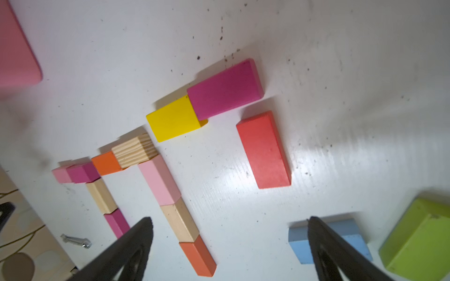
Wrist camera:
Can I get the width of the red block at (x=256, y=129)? 3.0 centimeters
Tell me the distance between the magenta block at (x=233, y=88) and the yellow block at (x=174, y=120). 6.6 centimeters
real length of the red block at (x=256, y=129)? 6.0 centimeters
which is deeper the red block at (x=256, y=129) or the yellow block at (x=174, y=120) the yellow block
